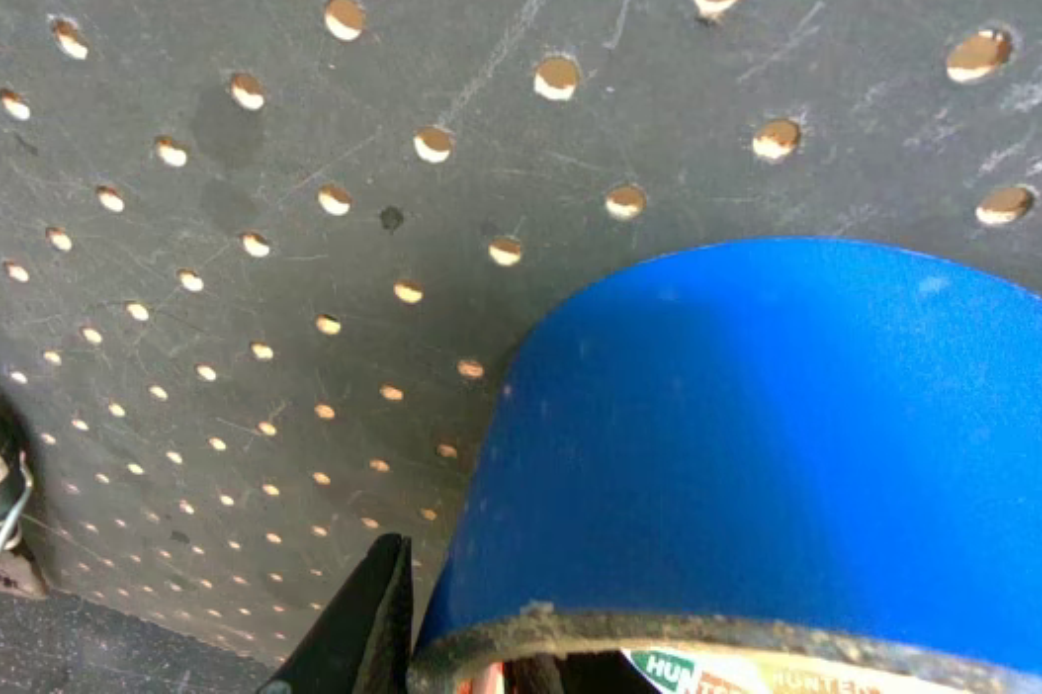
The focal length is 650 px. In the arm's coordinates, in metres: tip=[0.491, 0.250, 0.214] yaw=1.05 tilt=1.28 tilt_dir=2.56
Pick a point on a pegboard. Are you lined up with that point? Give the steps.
Pegboard: at (222, 210)
Spot straight below the gripper: (460, 536)
Offset right in the image: about -0.045 m
Offset up in the image: about 0.044 m
Image right, in the arm's axes = (cos(yaw), sin(yaw)) = (cos(1.05), sin(1.05)) = (0.498, 0.867)
Image up, in the arm's axes = (-sin(yaw), cos(yaw)) = (-0.867, 0.498)
Move = offset right * image right + offset up * image up = -0.045 * (0.498, 0.867) + 0.044 * (-0.867, 0.498) = (-0.061, -0.017) m
Target = tip + move = (0.491, 0.250) + (-0.061, -0.017) = (0.430, 0.233) m
Length of the move = sqrt((-0.061)^2 + (-0.017)^2) = 0.063 m
Lined up (within 0.02 m)? 0.063 >= 0.02, so no
